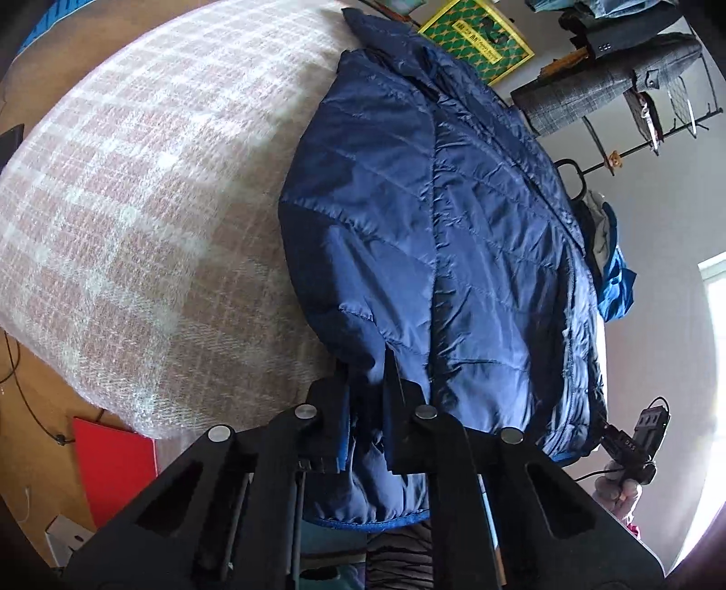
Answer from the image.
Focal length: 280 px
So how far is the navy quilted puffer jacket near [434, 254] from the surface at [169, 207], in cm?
about 17.1cm
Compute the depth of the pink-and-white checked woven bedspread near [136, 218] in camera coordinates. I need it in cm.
about 10.8cm
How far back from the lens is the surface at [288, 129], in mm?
about 170mm
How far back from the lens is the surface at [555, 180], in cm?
about 45.0cm
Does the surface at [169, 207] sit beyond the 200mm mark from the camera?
no
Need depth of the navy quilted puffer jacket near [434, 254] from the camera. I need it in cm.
about 18.9cm
